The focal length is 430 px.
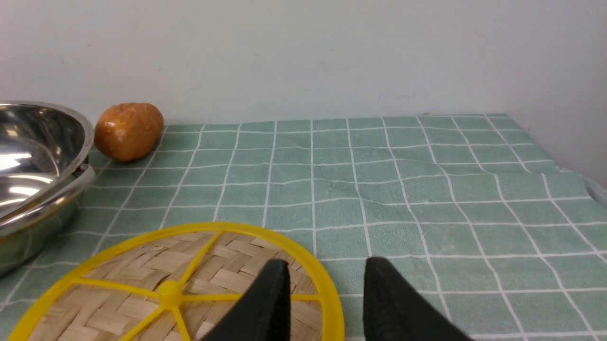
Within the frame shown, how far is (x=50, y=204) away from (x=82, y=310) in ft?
0.279

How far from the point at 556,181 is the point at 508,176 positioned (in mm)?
44

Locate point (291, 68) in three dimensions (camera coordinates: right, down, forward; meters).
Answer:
(-0.026, -0.138, 0.541)

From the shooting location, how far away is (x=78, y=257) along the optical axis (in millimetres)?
370

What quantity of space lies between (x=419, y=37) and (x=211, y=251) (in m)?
0.358

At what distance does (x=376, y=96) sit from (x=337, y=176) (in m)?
0.158

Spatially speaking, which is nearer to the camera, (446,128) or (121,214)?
(121,214)

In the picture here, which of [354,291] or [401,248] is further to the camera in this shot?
[401,248]

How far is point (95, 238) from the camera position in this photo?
391 millimetres

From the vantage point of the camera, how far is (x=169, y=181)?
468 mm

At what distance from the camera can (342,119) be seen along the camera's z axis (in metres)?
0.577

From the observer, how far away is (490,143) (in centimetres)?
51.3

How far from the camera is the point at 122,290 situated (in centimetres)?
30.2

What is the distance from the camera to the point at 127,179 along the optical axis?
0.472 meters

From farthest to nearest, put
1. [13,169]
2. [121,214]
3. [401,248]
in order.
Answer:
1. [13,169]
2. [121,214]
3. [401,248]

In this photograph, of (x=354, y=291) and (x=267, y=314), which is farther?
(x=354, y=291)

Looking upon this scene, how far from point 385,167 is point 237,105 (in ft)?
0.726

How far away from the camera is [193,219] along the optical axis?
411 mm

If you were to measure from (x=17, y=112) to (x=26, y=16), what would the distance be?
0.410 ft

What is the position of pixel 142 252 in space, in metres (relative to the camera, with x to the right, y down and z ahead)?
(-0.135, 0.059, 0.343)

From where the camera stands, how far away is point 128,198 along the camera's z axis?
1.457 feet

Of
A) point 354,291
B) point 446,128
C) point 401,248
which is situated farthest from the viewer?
point 446,128

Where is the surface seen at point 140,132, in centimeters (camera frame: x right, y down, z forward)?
(-19.4, -5.2, 48.5)
